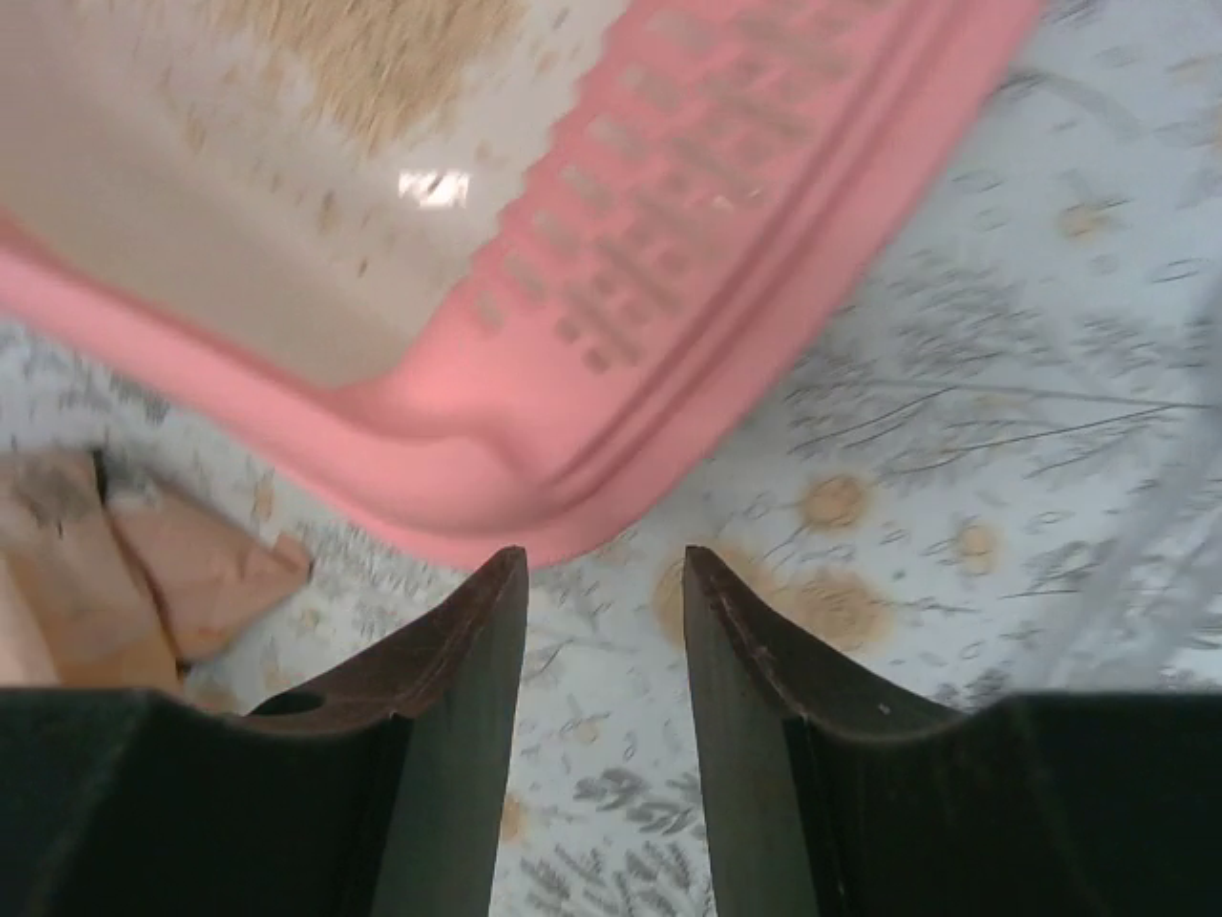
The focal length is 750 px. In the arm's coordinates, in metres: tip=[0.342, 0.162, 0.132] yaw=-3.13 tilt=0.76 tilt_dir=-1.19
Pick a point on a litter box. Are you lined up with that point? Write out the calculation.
Litter box: at (485, 344)
Spot straight below the gripper: (717, 468)
Gap right in the image ≈ -0.039 m
Gap up in the image ≈ 0.041 m
Image right, in the arm's axes = (cos(yaw), sin(yaw)) = (cos(-3.13), sin(-3.13)) = (-1.000, -0.012)
Image up, in the arm's axes = (-sin(yaw), cos(yaw)) = (0.012, -1.000)
Move = gap right × image right + gap up × image up = -0.039 × (-1.000, -0.012) + 0.041 × (0.012, -1.000) = (0.039, -0.041) m
Target = tip + move = (0.342, 0.162) + (0.039, -0.041) = (0.381, 0.121) m
Distance to move = √(0.039² + (-0.041)²) = 0.057 m
Lined up (within 0.02 m)? 0.057 ≥ 0.02, so no
